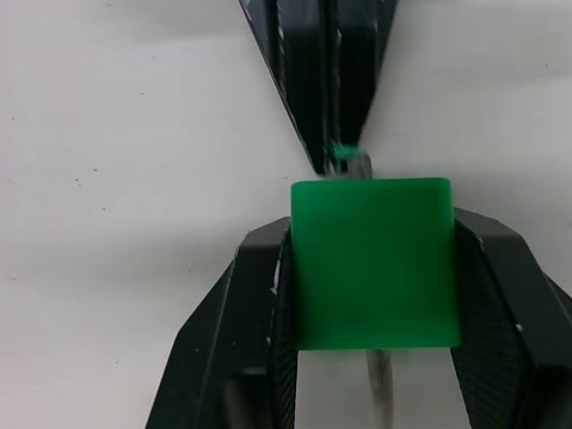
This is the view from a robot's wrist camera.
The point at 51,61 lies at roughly 11.9 centimetres from the camera.
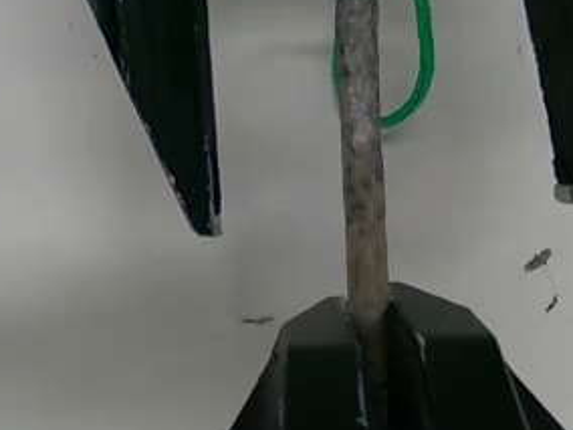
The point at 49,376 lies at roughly 14.3 centimetres from the camera.
